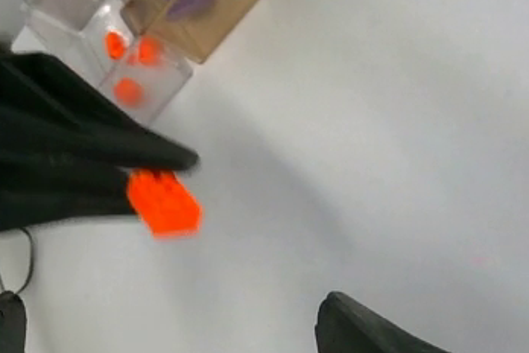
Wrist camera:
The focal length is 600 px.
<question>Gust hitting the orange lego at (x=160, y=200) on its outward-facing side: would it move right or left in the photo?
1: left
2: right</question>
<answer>2: right</answer>
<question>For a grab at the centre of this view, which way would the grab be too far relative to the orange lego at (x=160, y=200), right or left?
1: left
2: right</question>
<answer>2: right</answer>
